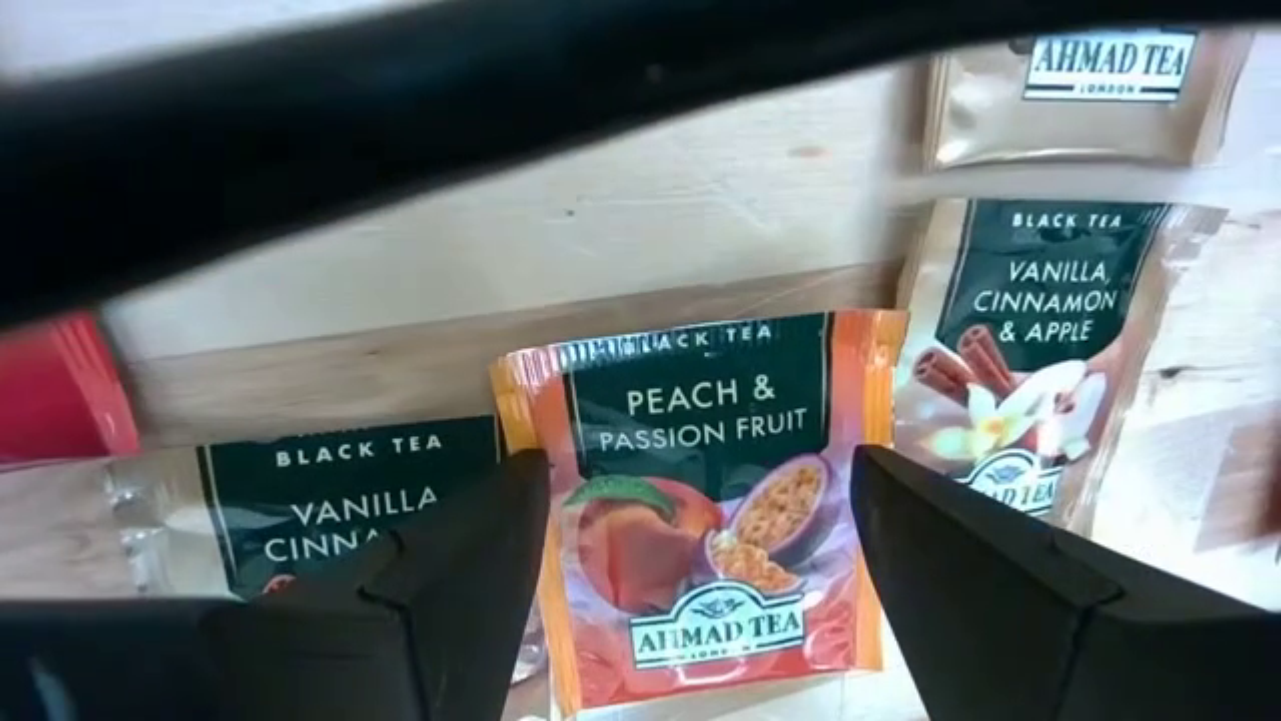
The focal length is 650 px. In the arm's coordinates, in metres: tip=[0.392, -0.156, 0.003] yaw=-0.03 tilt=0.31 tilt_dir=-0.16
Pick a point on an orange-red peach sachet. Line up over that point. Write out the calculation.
Orange-red peach sachet: pixel (699, 499)
Where the gripper would land: (704, 478)
Offset right in the image ≈ -0.001 m
Offset up in the image ≈ -0.004 m
Image right, in the arm's axes = (cos(yaw), sin(yaw)) = (cos(-0.03), sin(-0.03)) = (1.000, -0.030)
Image up, in the arm's axes = (-sin(yaw), cos(yaw)) = (0.030, 1.000)
Move = offset right × image right + offset up × image up = -0.001 × (1.000, -0.030) + (-0.004) × (0.030, 1.000) = (-0.001, -0.004) m
New position = tip + move = (0.392, -0.156) + (-0.001, -0.004) = (0.391, -0.160) m
Distance to move = √((-0.001)² + (-0.004)²) = 0.004 m
Lined up to begin with (within 0.02 m)? 0.004 < 0.02, so yes
